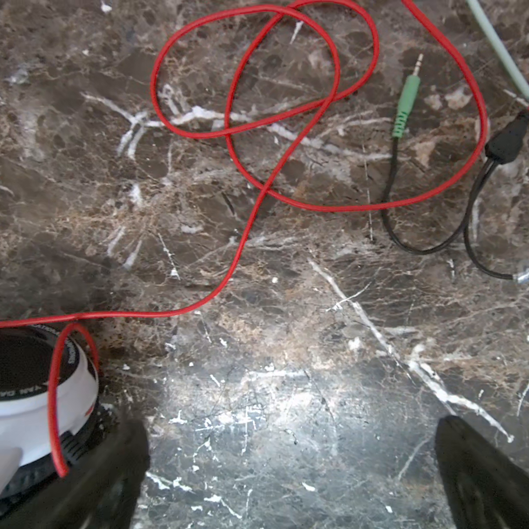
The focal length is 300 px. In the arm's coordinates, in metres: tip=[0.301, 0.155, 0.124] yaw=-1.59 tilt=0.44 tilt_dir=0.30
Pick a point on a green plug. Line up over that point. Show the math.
Green plug: pixel (411, 84)
Where the gripper would land: (314, 331)
Error right in the picture ≈ 0.059 m
Error up in the picture ≈ 0.146 m
Picture right, in the arm's axes = (cos(yaw), sin(yaw)) = (cos(-1.59), sin(-1.59)) = (-0.019, -1.000)
Picture up, in the arm's axes = (-sin(yaw), cos(yaw)) = (1.000, -0.019)
Move = error right * picture right + error up * picture up = 0.059 * (-0.019, -1.000) + 0.146 * (1.000, -0.019) = (0.145, -0.062) m
Goal = tip + move = (0.301, 0.155) + (0.145, -0.062) = (0.446, 0.093) m
Distance to move = sqrt(0.145^2 + (-0.062)^2) = 0.158 m
Lined up to begin with (within 0.02 m)? 0.158 >= 0.02, so no
